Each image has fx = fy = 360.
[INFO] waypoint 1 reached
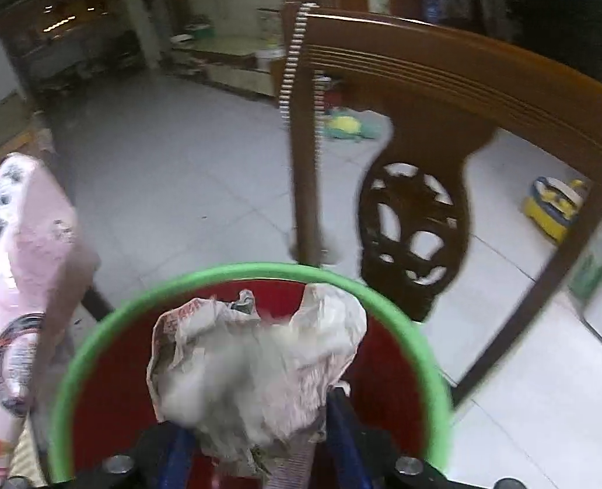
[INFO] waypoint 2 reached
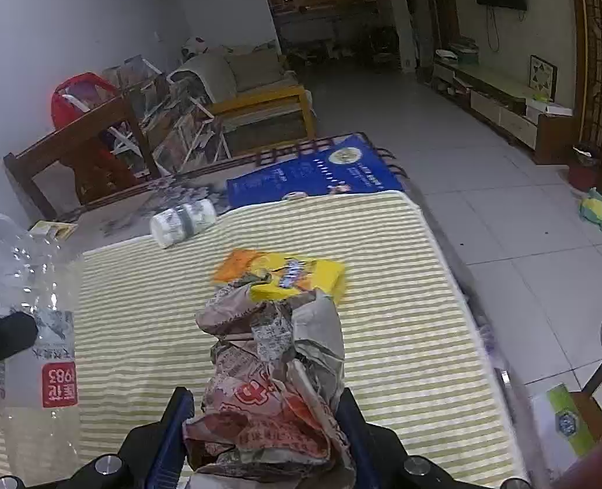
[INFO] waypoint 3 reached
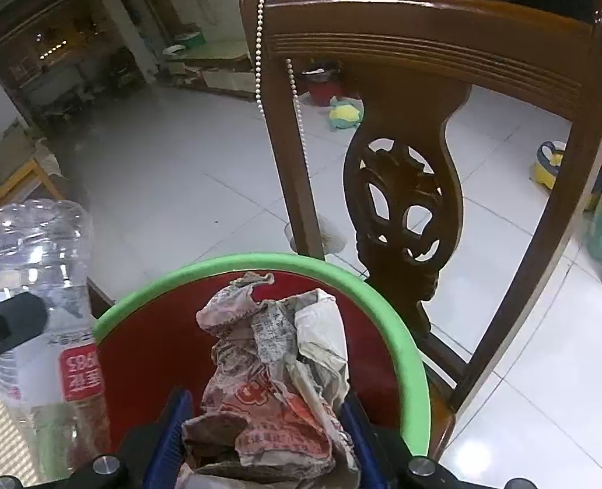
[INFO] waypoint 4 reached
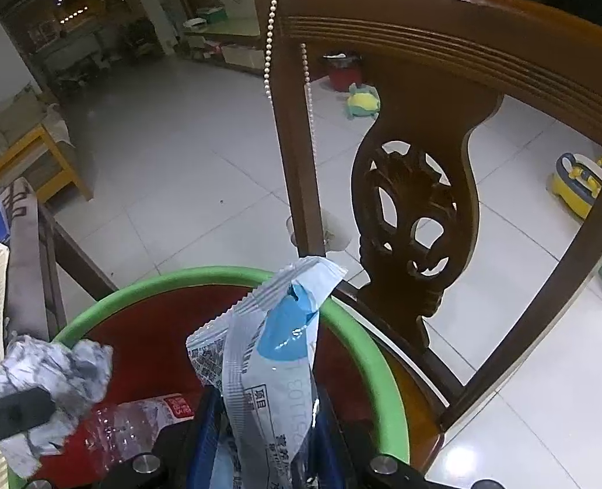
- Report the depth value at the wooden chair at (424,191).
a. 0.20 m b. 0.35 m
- b.
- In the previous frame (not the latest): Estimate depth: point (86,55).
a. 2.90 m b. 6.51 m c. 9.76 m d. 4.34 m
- d.
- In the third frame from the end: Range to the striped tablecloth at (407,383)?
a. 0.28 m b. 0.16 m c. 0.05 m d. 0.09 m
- a.
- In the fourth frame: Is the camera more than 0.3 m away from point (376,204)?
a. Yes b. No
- a.
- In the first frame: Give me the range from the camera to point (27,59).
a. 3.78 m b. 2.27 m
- a.
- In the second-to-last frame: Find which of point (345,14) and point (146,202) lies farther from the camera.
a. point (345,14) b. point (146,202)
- b.
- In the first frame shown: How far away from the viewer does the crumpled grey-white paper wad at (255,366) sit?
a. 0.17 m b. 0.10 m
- b.
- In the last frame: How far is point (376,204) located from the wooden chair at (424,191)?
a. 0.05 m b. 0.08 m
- b.
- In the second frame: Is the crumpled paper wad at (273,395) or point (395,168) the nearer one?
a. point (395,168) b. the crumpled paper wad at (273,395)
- b.
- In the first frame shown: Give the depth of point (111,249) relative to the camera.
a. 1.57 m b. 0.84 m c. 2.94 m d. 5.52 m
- a.
